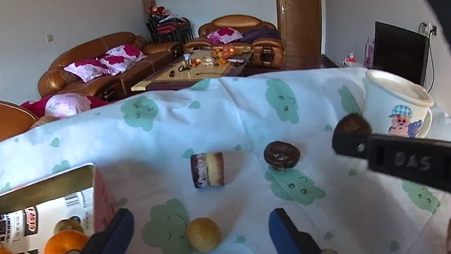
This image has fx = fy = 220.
the small yellow fruit near (x=203, y=233) physical width - 2.4 cm.
the small yellow fruit near (x=203, y=233) depth estimate - 15.0 cm.
